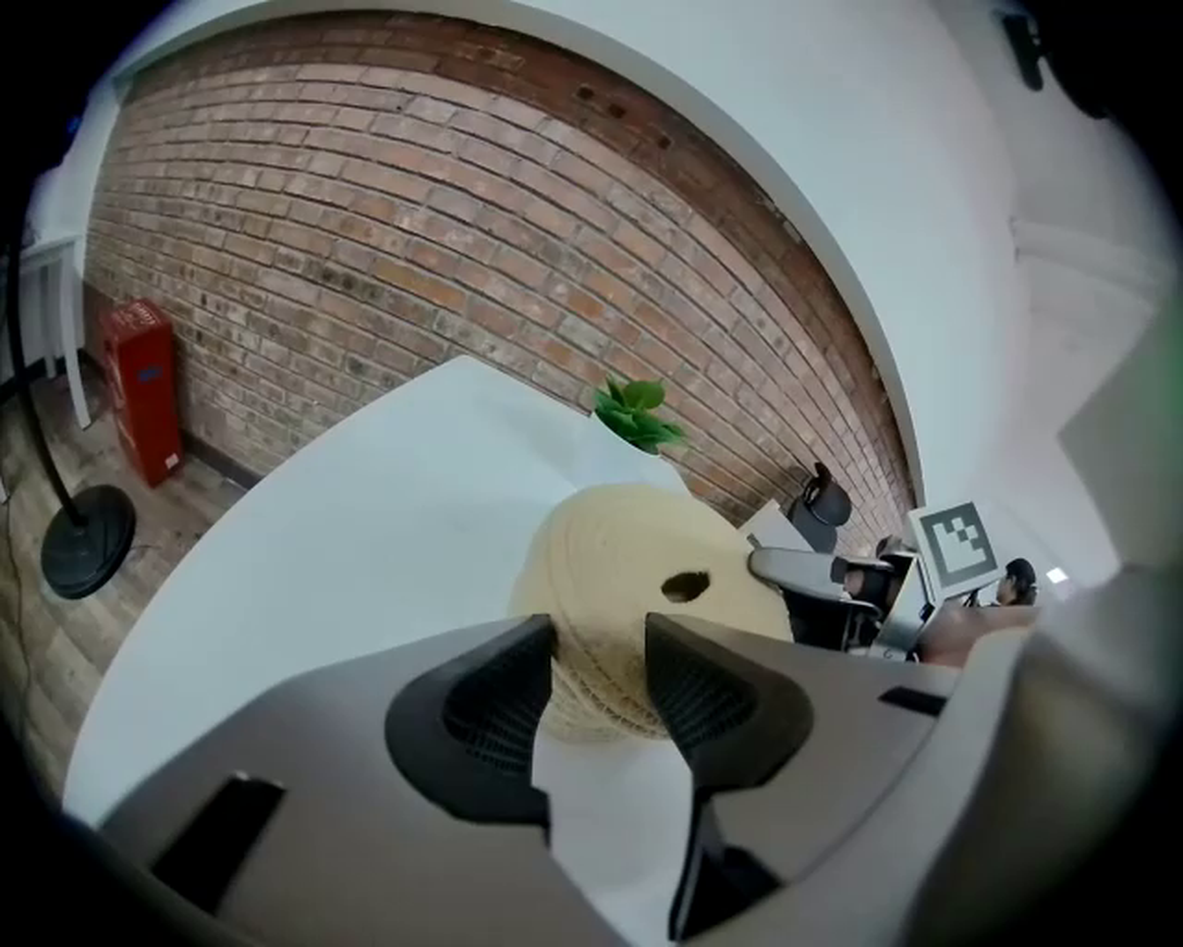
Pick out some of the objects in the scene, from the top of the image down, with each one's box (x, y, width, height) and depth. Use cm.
1. green potted plant: [575, 377, 111, 113]; 32.5 cm
2. white side table: [739, 499, 74, 52]; 70.8 cm

